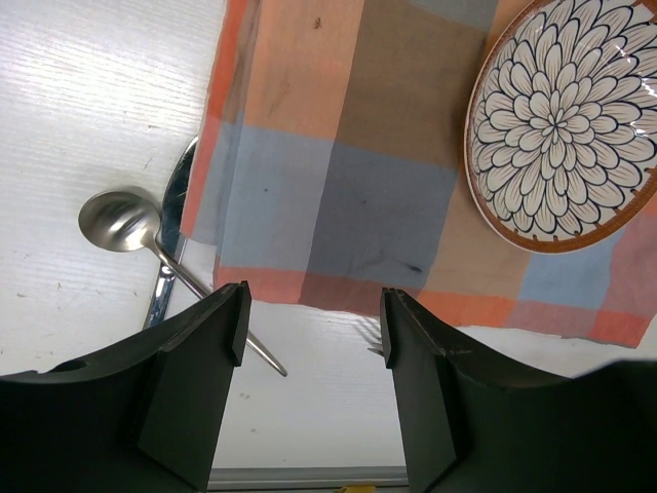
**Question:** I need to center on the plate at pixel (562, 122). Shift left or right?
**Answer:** right

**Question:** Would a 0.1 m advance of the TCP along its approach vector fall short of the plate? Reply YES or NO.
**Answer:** YES

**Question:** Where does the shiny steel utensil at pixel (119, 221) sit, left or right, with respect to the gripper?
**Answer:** left

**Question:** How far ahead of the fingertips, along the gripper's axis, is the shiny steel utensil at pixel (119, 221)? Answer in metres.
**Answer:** 0.102

